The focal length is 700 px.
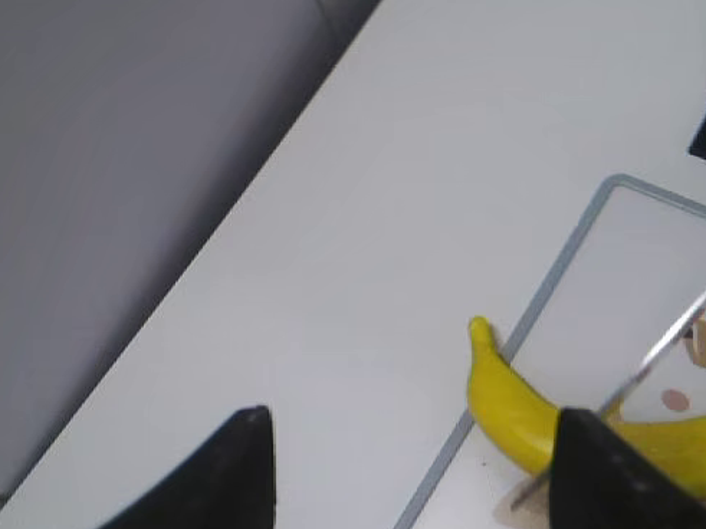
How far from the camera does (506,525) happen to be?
1.122ft

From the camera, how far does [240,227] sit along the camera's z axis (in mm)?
461

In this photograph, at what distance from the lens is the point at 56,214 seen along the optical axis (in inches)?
15.24

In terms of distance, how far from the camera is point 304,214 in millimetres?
452

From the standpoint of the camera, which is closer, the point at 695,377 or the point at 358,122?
the point at 695,377

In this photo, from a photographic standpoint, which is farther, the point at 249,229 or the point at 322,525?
the point at 249,229

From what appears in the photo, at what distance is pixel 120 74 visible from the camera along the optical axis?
38.7 centimetres

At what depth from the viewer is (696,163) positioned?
1.293ft

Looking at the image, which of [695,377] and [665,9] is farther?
[665,9]

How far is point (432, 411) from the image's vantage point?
1.246 feet

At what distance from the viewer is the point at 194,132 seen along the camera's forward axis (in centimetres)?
44.4

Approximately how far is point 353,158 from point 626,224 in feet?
0.57

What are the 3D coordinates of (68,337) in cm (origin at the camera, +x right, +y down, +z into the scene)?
(-16.6, 4.3, 42.6)

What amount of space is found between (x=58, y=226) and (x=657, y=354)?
0.32 meters

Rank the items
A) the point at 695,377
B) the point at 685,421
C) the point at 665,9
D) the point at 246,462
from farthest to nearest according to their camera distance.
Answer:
the point at 665,9 > the point at 695,377 > the point at 685,421 > the point at 246,462

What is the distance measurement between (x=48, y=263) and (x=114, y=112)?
0.09 metres

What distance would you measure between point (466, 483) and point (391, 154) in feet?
0.69

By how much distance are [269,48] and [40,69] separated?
15.8cm

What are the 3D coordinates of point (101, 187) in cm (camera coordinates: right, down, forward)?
(-13.9, -4.2, 40.3)

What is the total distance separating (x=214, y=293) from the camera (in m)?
0.45

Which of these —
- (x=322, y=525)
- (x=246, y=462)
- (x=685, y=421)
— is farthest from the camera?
(x=322, y=525)

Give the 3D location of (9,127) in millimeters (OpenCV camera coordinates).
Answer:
(-162, -65, 348)

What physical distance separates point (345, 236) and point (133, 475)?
0.18 metres
